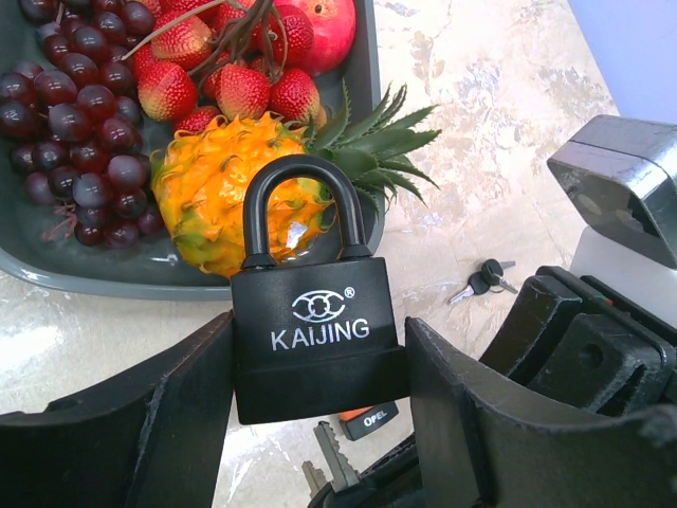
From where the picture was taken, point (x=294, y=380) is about 12.6 centimeters away.
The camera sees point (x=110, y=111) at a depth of 24.2 centimeters.
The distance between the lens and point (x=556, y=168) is 14.2 centimeters.
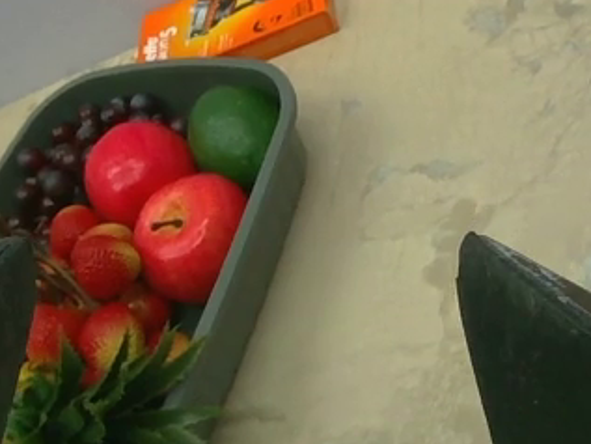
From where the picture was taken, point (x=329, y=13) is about 55.1 centimeters away.
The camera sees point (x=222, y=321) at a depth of 39.1 centimeters.
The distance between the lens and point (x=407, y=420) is 37.7 centimeters.
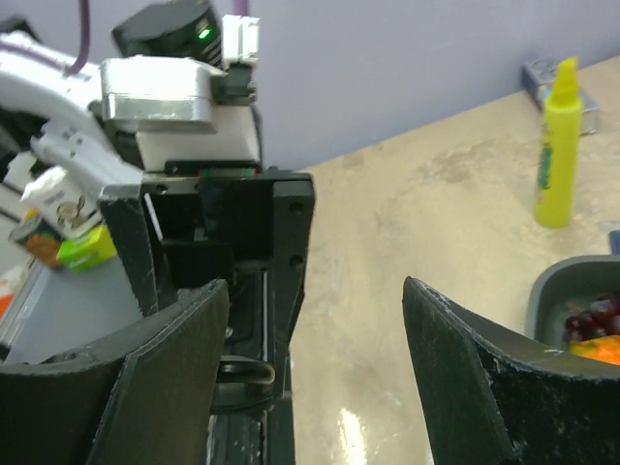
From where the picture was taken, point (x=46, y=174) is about 73.4 centimeters away.
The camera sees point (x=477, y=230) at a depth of 52.0 centimeters.
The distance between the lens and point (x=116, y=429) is 6.6 centimeters.
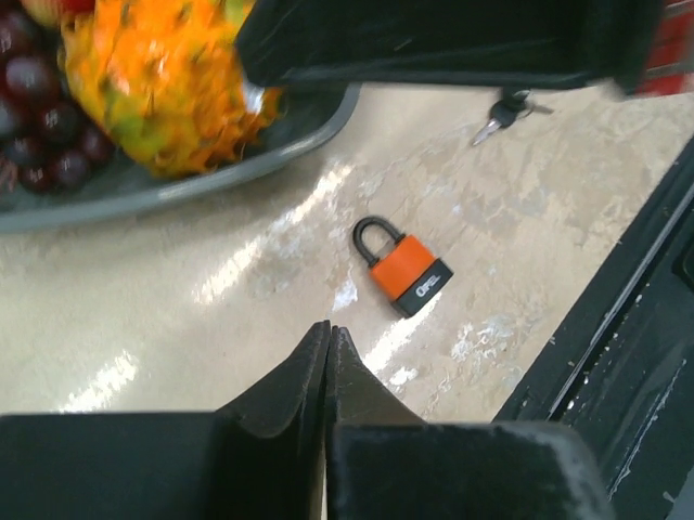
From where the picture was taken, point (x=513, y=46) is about 8.9 centimeters away.
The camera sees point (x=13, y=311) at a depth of 24.1 centimeters.
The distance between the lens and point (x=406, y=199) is 31.7 centimeters.
